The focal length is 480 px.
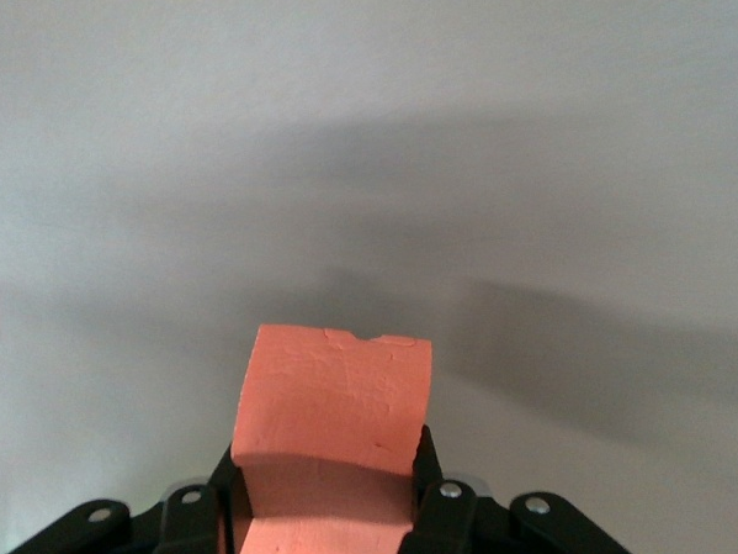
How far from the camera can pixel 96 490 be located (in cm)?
53.3

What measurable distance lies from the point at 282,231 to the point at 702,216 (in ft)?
0.74

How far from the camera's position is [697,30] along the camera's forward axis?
0.19 m

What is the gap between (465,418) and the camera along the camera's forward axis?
0.30 m

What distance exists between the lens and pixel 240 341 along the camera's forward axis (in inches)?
14.06

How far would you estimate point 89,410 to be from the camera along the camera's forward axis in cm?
48.4

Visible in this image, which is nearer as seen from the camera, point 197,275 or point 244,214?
point 244,214

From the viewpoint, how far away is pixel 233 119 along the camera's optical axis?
0.966 feet

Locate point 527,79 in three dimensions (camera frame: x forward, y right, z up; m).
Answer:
(0.221, 0.074, 0.092)

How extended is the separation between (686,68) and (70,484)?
68.7 centimetres

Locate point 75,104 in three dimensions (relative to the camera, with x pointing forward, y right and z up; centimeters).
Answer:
(35.1, -21.9, 12.9)

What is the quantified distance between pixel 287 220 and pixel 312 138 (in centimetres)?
5.5

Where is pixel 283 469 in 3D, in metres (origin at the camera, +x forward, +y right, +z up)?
(0.135, -0.024, -0.055)

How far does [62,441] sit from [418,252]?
49.7 centimetres

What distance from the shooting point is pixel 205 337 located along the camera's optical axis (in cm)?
37.3

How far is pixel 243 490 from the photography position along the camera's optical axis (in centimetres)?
13.5

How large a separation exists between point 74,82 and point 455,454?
0.38 m

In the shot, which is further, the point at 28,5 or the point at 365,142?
the point at 28,5

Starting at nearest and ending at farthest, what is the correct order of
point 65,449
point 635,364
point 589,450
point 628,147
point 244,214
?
point 628,147, point 635,364, point 589,450, point 244,214, point 65,449

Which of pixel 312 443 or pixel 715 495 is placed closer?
pixel 312 443

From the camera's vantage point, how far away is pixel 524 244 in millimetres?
247

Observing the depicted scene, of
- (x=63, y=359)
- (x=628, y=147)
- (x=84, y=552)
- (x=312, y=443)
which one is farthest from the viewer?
(x=63, y=359)

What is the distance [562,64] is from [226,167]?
8.10 inches
